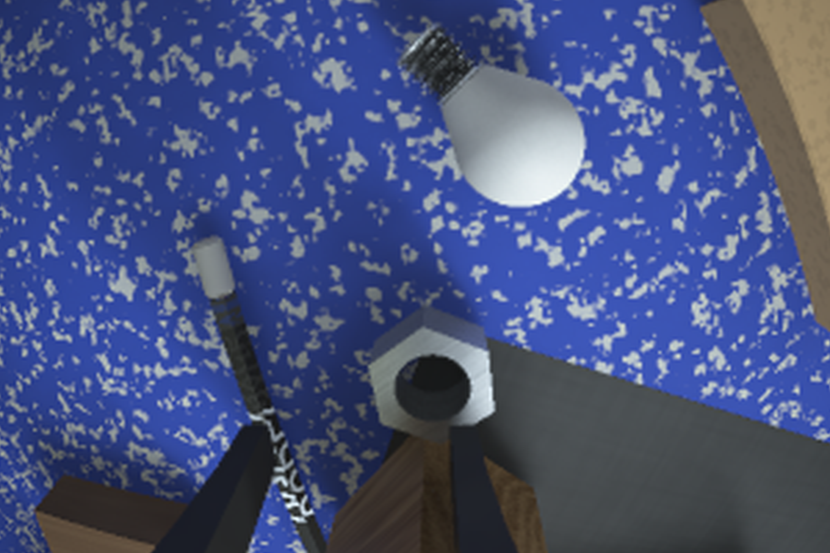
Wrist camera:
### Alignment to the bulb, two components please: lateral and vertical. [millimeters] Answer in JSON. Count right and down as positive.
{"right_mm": 27, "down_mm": -68}

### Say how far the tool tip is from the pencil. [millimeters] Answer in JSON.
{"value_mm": 30}

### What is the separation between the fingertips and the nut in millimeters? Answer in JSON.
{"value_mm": 18}

